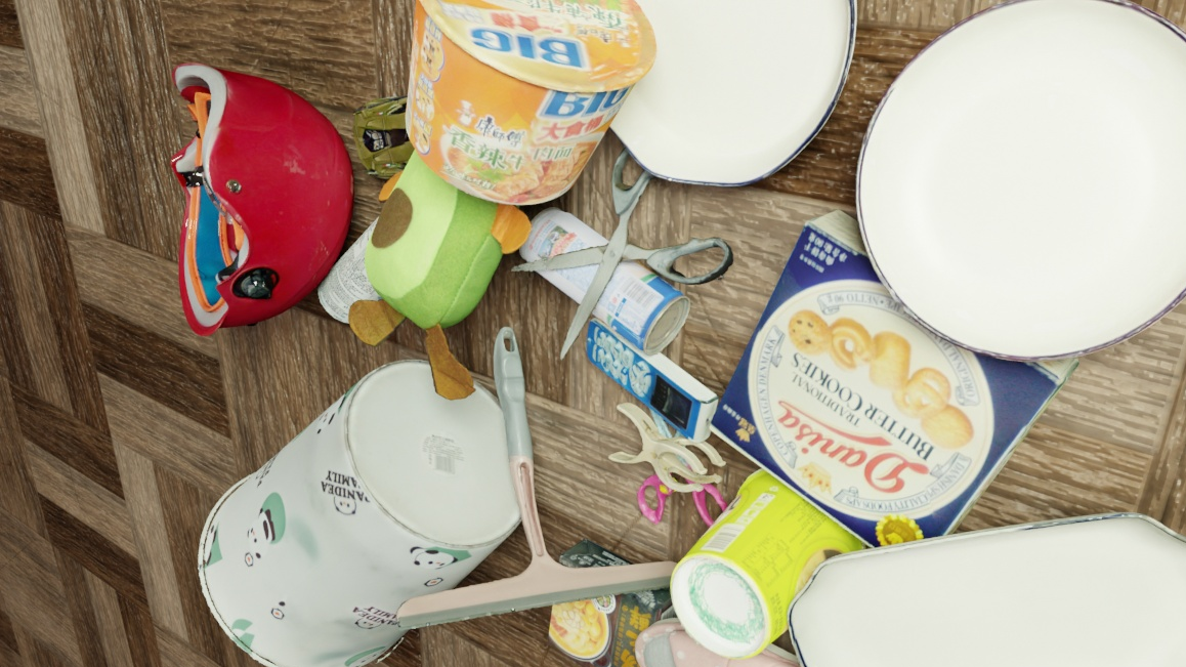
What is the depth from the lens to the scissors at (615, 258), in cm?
68.2
